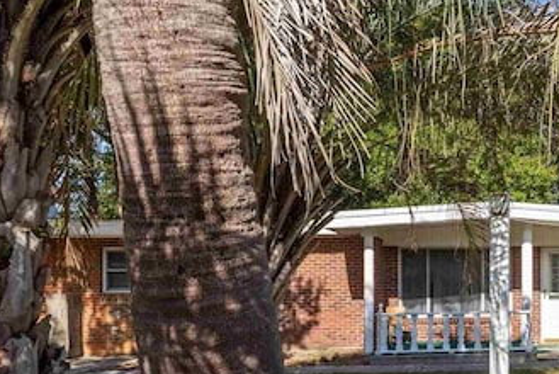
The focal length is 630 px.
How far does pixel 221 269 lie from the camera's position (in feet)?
7.06

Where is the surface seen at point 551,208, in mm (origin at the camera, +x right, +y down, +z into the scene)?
(5213, 387, 11485)

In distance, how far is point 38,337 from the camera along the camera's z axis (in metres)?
3.68

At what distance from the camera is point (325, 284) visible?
14572 mm

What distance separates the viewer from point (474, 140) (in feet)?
16.8

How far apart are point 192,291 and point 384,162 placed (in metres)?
3.72

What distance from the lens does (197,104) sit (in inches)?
86.9

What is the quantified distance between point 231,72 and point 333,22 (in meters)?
0.57

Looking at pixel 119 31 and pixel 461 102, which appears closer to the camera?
pixel 119 31

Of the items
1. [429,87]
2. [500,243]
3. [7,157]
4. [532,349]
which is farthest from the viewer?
[532,349]

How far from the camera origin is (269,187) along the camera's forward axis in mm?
3712

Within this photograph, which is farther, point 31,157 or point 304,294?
point 304,294

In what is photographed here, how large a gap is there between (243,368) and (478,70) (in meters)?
3.04

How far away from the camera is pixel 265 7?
236 cm

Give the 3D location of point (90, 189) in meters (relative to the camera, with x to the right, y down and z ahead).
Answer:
(-1.64, 0.04, 5.82)

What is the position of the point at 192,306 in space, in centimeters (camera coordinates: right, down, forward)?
(-29, 40, 212)

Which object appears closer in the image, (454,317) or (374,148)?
(374,148)

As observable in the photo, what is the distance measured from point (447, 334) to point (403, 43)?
965 cm

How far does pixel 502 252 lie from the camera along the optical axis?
5.68 m

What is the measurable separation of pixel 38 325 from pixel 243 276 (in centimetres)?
205

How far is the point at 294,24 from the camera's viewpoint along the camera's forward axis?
7.83 feet

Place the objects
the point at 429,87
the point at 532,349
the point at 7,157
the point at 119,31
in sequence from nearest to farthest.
the point at 119,31 → the point at 7,157 → the point at 429,87 → the point at 532,349

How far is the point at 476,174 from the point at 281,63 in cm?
398
